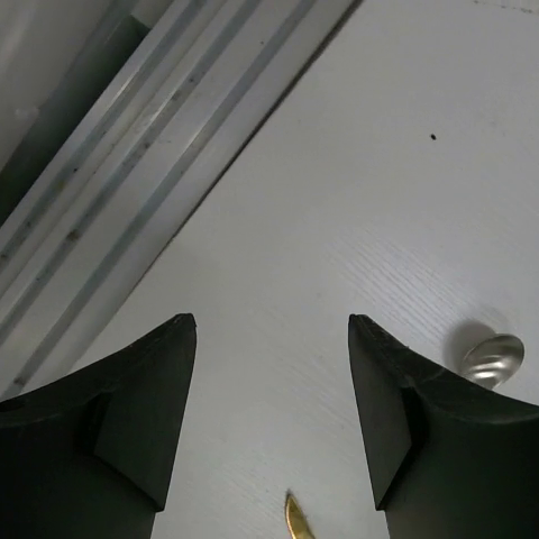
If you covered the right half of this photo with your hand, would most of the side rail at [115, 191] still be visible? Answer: Yes
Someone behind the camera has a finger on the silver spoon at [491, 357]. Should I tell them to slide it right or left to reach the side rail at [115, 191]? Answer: Left
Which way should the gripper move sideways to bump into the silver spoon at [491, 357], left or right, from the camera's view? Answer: Right
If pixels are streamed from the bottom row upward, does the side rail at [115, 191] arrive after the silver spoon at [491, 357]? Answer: Yes
